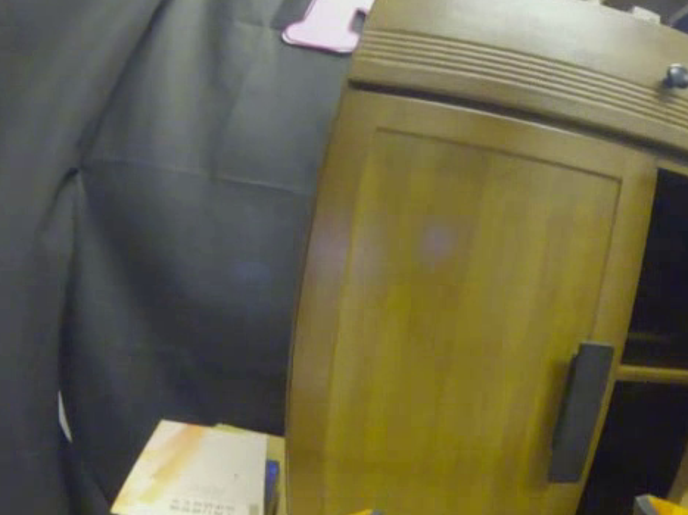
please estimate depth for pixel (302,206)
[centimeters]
70.8 cm

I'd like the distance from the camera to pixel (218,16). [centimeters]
69.9 cm

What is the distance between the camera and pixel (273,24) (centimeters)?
70.4 cm

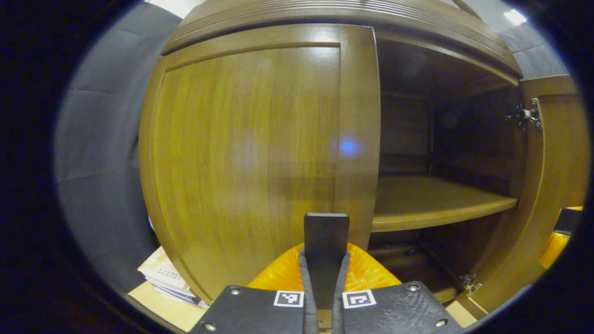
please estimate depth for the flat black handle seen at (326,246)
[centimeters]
11.2 cm

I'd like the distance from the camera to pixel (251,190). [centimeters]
13.8 cm

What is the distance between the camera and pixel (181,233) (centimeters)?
16.1 cm

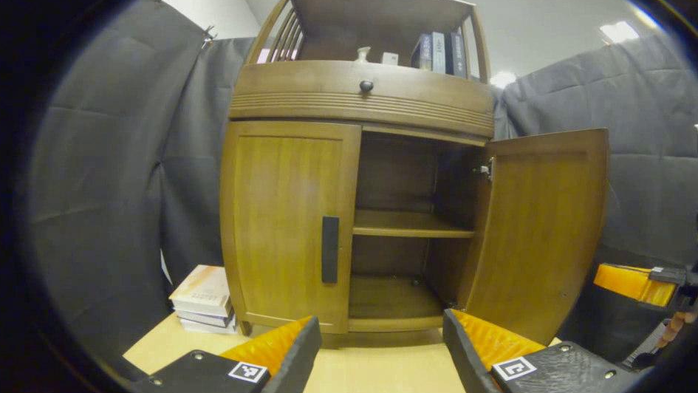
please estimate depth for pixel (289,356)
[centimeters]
8.5 cm

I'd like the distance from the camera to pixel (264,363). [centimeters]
7.5 cm

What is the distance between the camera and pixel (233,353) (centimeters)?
7.8 cm

